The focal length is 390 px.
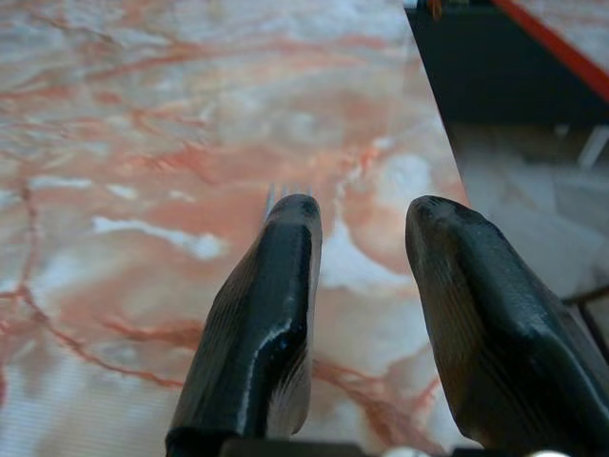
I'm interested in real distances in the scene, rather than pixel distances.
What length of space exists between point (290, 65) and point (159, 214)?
0.22 metres

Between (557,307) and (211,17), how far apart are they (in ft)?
1.72

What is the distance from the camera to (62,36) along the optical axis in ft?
1.41

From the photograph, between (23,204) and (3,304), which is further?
(23,204)

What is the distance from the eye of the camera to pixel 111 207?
205 mm

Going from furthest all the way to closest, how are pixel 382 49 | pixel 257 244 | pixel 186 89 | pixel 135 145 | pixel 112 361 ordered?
pixel 382 49
pixel 186 89
pixel 135 145
pixel 112 361
pixel 257 244

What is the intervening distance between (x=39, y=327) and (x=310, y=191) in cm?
13.5

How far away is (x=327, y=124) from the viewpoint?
26.7 cm

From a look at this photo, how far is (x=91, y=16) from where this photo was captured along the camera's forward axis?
19.37 inches

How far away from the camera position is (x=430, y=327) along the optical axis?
0.10 m

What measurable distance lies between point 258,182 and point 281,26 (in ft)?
1.02

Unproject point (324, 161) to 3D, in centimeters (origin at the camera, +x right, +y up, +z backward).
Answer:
(1.3, 3.8, -23.1)

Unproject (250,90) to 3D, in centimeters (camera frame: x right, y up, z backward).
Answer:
(-4.3, 10.9, -31.2)

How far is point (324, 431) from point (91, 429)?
0.07m

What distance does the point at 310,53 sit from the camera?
37.5 cm

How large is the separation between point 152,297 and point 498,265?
0.447 ft

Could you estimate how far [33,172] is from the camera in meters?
0.23

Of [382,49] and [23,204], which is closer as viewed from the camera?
[23,204]

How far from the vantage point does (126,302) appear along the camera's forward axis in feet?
0.52

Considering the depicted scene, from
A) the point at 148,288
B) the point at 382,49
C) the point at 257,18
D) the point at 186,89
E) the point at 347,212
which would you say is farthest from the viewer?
the point at 257,18

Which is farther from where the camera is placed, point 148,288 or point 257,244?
point 148,288

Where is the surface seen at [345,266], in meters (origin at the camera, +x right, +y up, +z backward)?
(0.018, -0.018, -0.168)

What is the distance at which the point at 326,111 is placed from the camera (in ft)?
0.92
